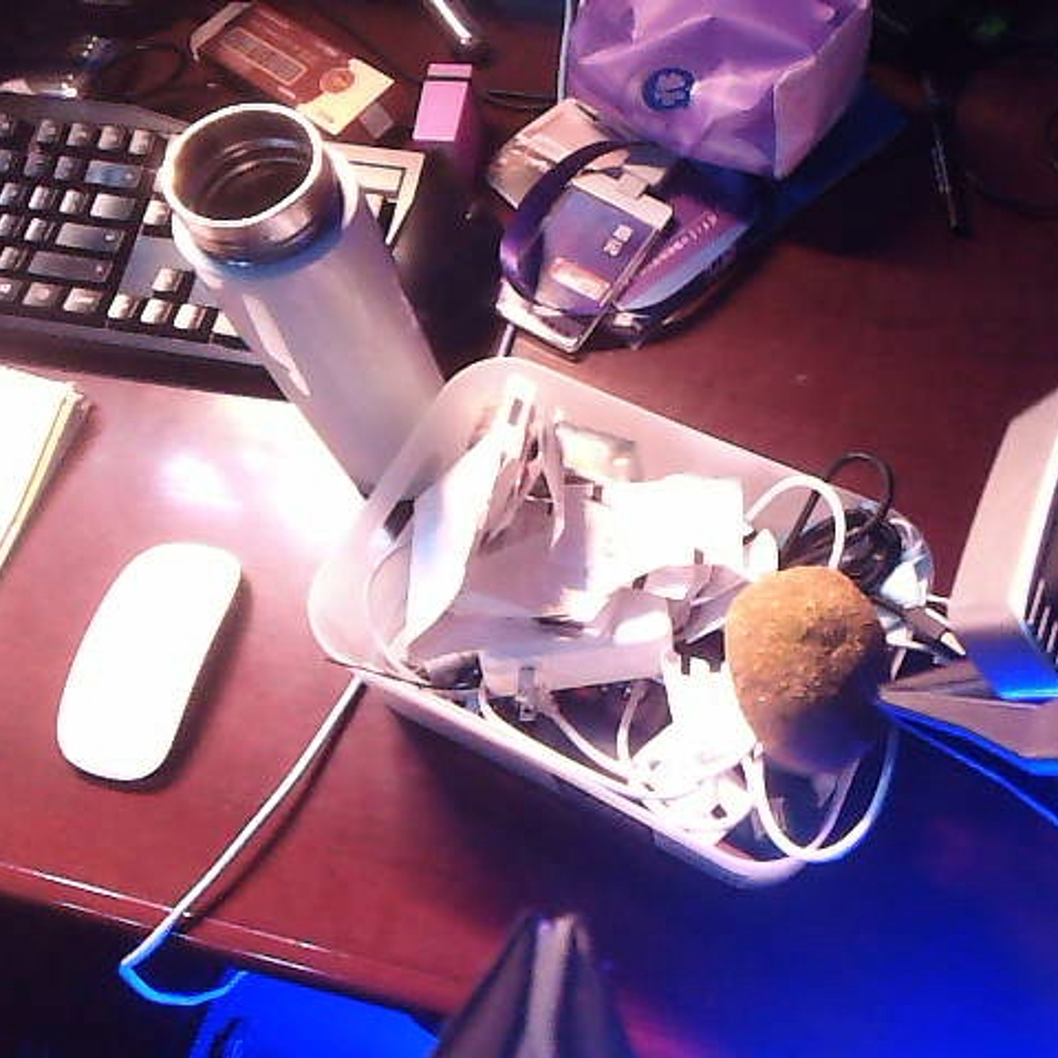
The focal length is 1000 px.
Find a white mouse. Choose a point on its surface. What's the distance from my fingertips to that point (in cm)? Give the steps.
Where the fingertips would meet: pixel (551, 932), depth ≈ 9.5 cm
White mouse: pixel (153, 629), depth ≈ 47.7 cm
Ahead = object depth - fingertip depth = 47.7 - 9.5 = 38.2 cm
Right of the fingertips ≈ -22.6 cm
Down from the fingertips ≈ 0.8 cm
Straight-line distance = √(ahead² + right² + down²) = √(38.2² + (-22.6)² + 0.8²) = 44.4 cm
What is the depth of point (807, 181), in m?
0.574
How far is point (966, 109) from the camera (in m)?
0.596
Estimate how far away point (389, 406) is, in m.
0.438
